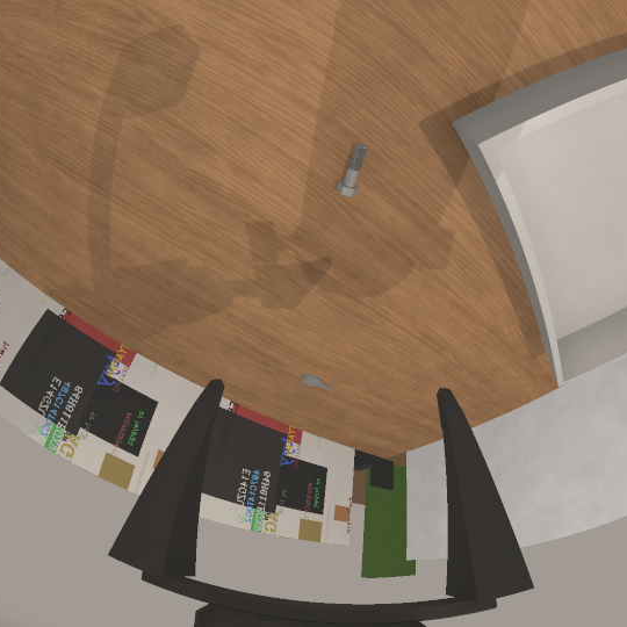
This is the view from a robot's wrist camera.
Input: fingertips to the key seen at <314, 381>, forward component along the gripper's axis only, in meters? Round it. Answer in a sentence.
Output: The fingertips would draw even with the key seen at <314, 381> after a forward move of 0.14 meters.
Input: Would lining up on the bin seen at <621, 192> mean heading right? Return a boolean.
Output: true
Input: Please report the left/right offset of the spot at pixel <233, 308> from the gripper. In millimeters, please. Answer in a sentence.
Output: The TCP must translate sideways to align with the spot at pixel <233, 308>, by 112 millimeters to the left.
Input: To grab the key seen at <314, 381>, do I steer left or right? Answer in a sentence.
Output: Horizontally, the key seen at <314, 381> is offset from the gripper to the left.
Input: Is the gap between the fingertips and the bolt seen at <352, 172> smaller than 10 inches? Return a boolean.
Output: true
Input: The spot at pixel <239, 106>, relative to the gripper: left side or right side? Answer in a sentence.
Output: To reach the spot at pixel <239, 106>, the hand has to go left.
